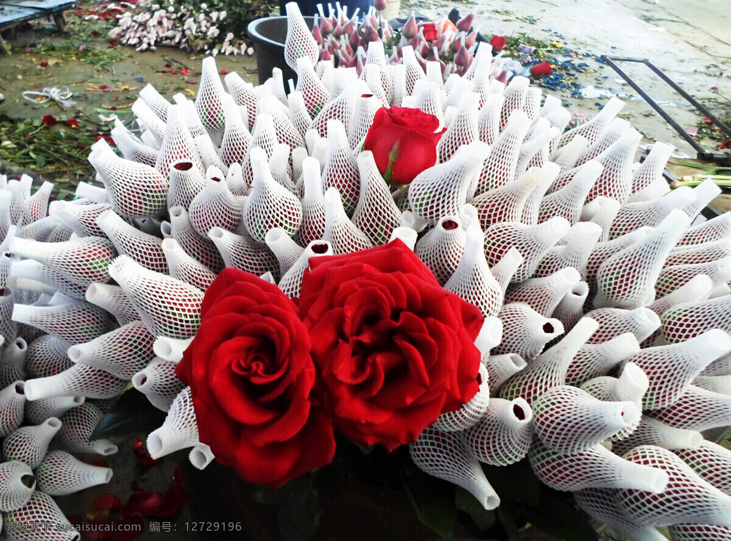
Looking at the red rose seen at (256, 382) and the mesh netting wrap seen at (592, 470), the camera sits closer to the red rose.
Taking its longest dimension, the red rose seen at (256, 382) measures about 102mm.
The mesh netting wrap seen at (592, 470) and the red rose seen at (256, 382) are 203mm apart.
